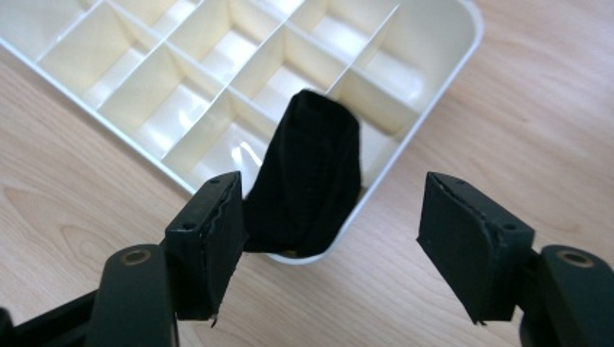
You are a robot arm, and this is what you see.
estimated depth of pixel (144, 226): 23.8 cm.
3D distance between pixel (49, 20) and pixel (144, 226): 18.8 cm.
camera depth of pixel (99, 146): 25.1 cm.
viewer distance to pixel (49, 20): 25.7 cm.
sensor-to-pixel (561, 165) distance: 25.6 cm.
